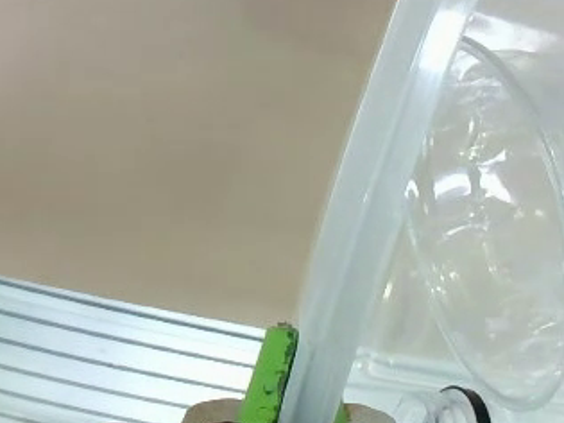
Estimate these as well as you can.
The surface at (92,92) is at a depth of 322 mm.
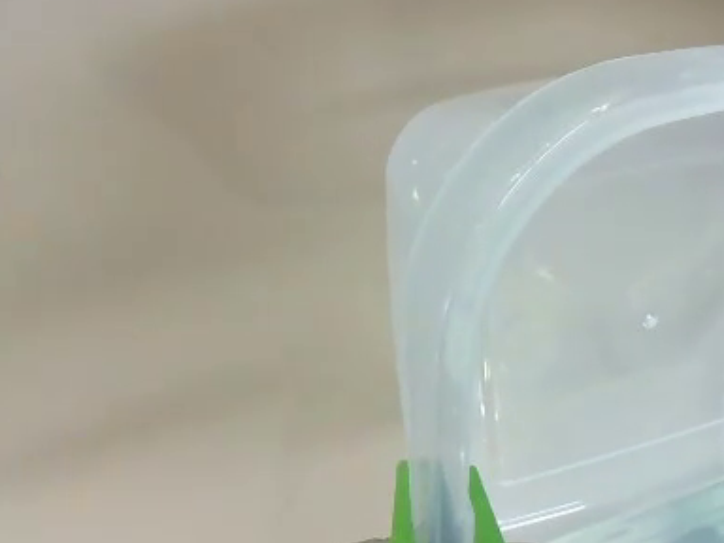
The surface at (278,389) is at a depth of 348 mm.
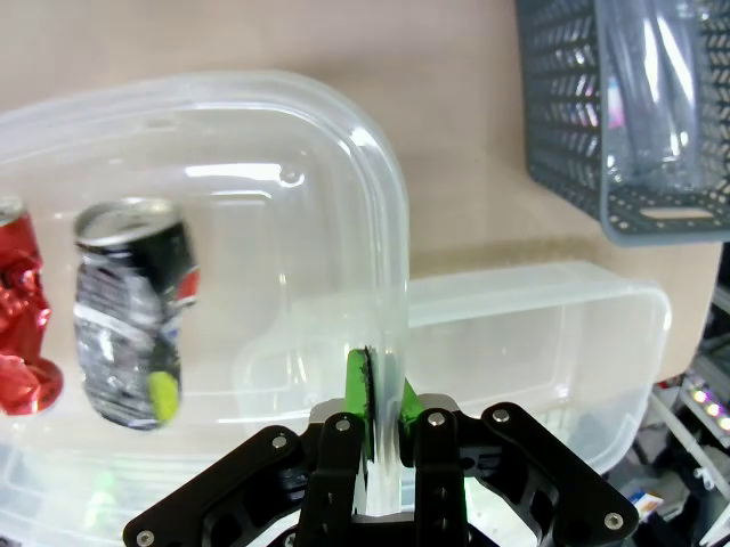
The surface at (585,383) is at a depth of 392 mm.
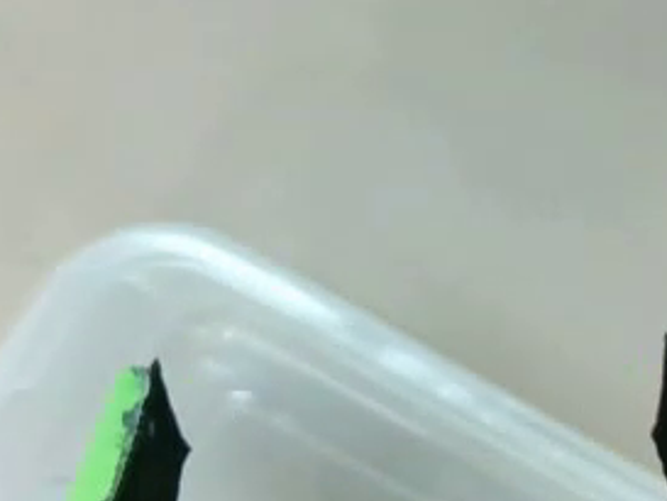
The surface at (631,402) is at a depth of 320 mm.
